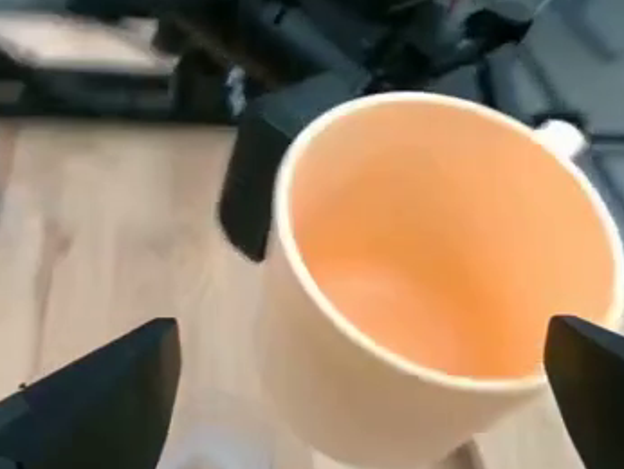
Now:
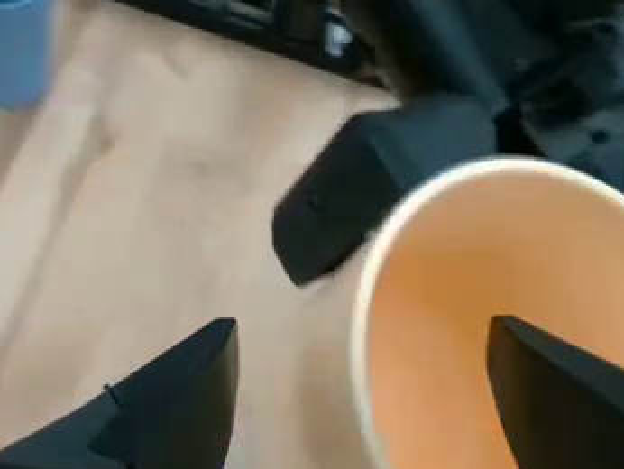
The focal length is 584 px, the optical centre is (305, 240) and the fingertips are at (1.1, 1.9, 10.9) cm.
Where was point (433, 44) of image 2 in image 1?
[300, 54]
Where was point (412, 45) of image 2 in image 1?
[287, 64]
